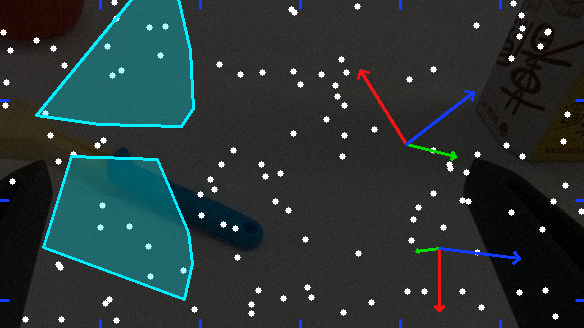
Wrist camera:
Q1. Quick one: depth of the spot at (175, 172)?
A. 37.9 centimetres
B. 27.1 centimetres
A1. B.

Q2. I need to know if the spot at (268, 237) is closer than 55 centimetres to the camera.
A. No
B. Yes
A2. B.

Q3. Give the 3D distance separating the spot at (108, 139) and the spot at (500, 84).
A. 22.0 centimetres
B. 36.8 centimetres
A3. A.

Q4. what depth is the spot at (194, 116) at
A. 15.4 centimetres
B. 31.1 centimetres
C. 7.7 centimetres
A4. B.

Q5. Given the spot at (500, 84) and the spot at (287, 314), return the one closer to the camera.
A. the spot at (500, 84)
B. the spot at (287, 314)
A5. B.

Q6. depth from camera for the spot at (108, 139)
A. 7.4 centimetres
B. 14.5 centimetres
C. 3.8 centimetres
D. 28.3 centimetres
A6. D.

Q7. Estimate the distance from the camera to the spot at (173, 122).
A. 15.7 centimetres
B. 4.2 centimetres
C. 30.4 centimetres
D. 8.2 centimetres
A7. C.

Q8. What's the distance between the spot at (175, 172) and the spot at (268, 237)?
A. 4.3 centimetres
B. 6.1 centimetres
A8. B.

